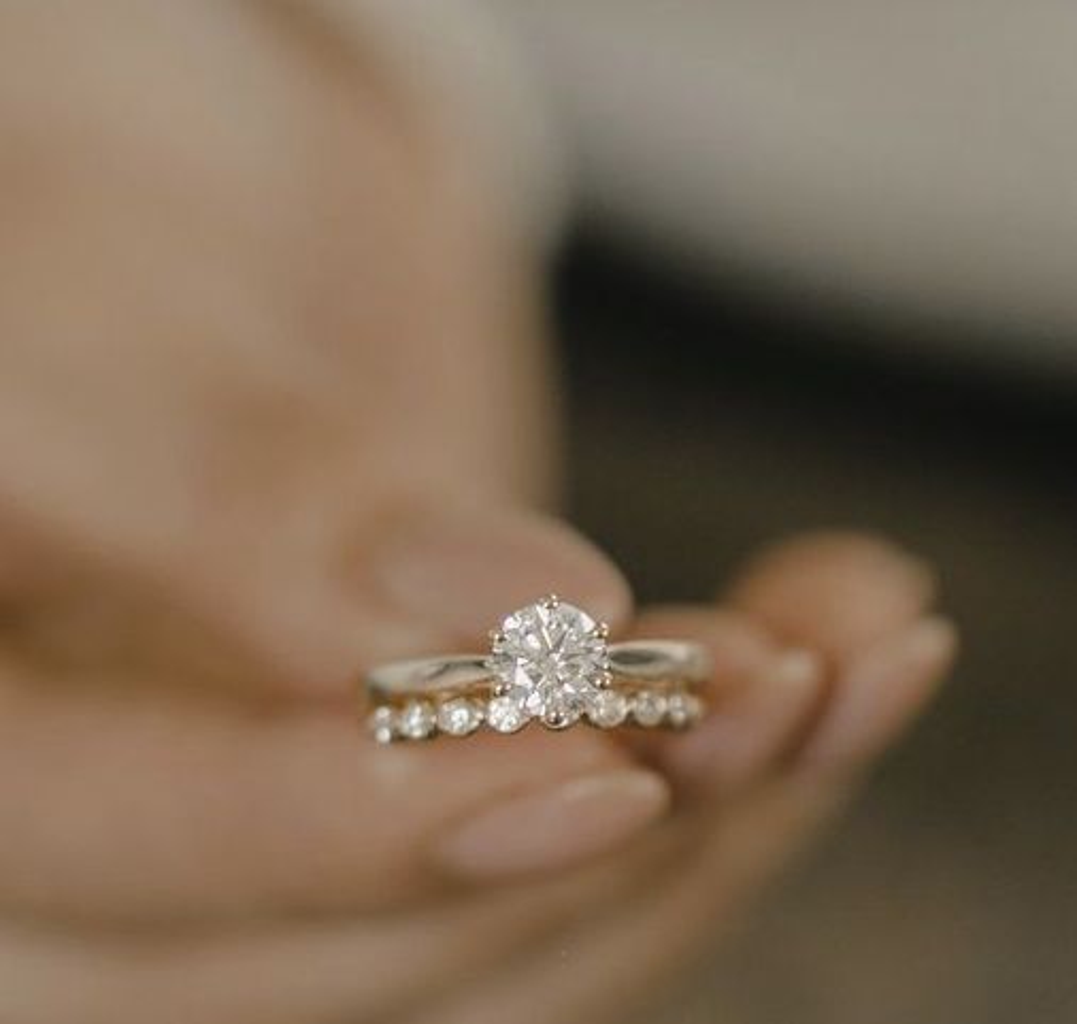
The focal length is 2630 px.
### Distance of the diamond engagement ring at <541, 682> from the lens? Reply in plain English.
From the lens, the diamond engagement ring at <541, 682> is about 5.8in away.

